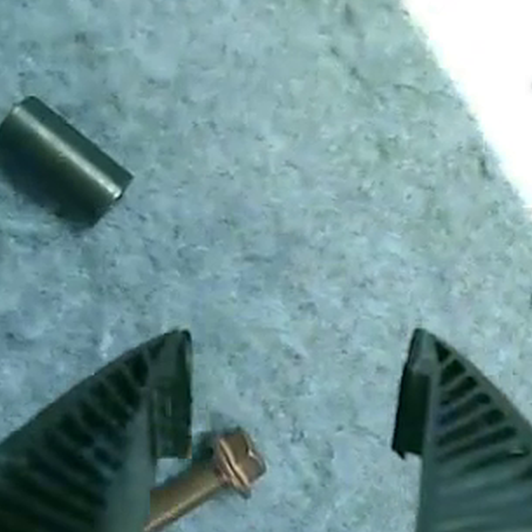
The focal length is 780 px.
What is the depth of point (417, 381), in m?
0.109
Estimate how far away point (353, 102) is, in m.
0.234
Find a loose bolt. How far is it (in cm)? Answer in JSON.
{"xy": [208, 475], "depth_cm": 21.6}
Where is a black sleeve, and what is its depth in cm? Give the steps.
Position in the image: (61, 159)
Opposite edges: (3, 119), (110, 206)
Apparent size = sqrt((110 - 3)^2 + (206 - 119)^2) = 138 px
True size: about 3.5 cm
Distance = focal length * true size / apparent size = 780 * 3.5 / 138 = 19.8 cm
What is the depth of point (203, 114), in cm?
22.5
